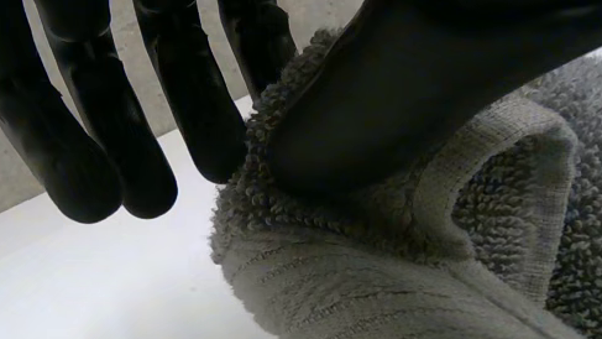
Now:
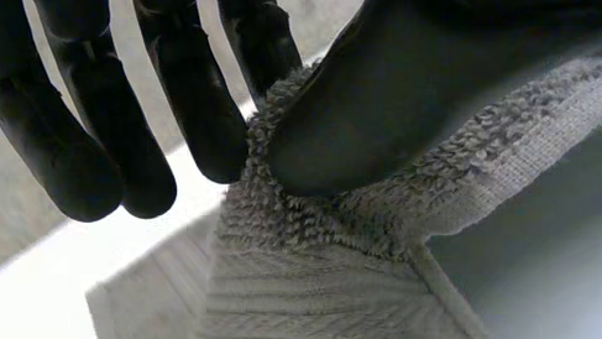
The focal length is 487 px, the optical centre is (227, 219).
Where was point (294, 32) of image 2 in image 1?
hidden
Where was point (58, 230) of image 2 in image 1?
hidden
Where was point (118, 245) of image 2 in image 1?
hidden
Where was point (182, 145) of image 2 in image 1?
hidden
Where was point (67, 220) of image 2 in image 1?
hidden
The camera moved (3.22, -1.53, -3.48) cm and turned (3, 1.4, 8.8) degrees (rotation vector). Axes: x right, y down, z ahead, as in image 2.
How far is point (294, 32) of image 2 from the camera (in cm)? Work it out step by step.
Same point in image 1: hidden, so can't triangulate
Estimated depth ~ 74.4 cm
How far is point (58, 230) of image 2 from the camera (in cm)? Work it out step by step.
Same point in image 1: hidden, so can't triangulate
Estimated depth ~ 66.9 cm
